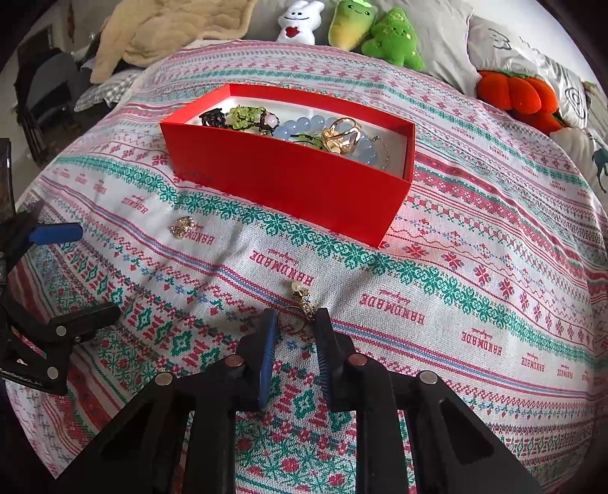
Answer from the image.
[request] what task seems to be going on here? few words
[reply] picking up small jewelry
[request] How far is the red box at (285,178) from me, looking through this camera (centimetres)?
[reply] 13.7 cm
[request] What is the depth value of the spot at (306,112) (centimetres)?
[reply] 17.4 cm
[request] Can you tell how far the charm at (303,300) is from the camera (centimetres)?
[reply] 12.9 cm
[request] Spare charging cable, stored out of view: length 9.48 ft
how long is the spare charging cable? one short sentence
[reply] The spare charging cable is 9.48 ft long.
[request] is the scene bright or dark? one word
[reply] Bright
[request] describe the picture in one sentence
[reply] A black gripper reaches for a small shiny jewelry piece on a patterned bedspread, with an open red box of jewelry behind it and plush toys and pillows at the back.
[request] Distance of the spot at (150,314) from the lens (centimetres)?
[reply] 11.7 cm
